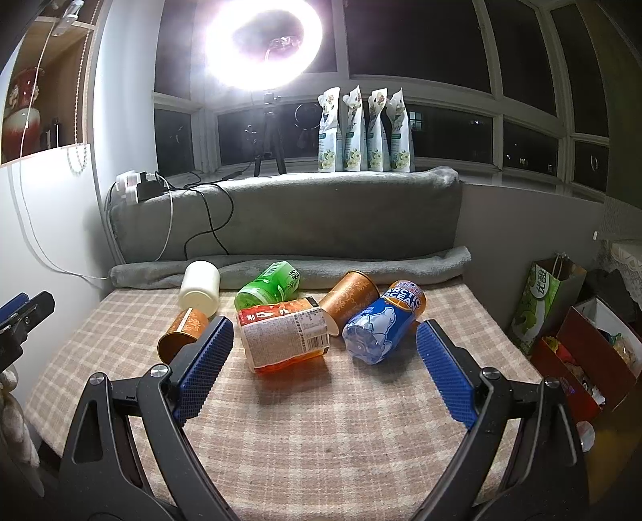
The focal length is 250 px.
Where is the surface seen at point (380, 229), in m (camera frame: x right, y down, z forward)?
(0.109, -0.046, 0.458)

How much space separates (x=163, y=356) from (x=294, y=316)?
0.606ft

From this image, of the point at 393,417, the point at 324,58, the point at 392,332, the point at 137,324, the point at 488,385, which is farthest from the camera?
the point at 324,58

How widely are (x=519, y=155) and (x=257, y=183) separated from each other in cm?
148.7

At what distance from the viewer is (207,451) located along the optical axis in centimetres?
16.5

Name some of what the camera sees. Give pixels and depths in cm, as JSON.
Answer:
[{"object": "blue bottle", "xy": [381, 322], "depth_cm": 26.4}, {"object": "red-labelled bottle", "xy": [282, 339], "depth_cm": 24.7}, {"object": "green bottle", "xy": [269, 284], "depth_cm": 36.3}]

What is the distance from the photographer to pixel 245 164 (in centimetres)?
114.7

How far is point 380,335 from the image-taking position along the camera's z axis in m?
0.255

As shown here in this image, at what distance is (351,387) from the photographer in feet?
0.814

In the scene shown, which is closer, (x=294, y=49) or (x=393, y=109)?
(x=294, y=49)

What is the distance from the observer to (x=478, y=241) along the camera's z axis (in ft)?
1.506

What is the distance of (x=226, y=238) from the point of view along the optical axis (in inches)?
18.45

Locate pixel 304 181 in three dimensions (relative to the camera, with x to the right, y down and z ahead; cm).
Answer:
(-3.3, -12.9, 42.9)

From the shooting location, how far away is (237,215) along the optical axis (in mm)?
450

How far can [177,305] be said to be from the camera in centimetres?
40.3

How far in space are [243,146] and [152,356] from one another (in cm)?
109.6

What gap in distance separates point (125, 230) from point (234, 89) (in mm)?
875

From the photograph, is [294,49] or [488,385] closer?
[488,385]
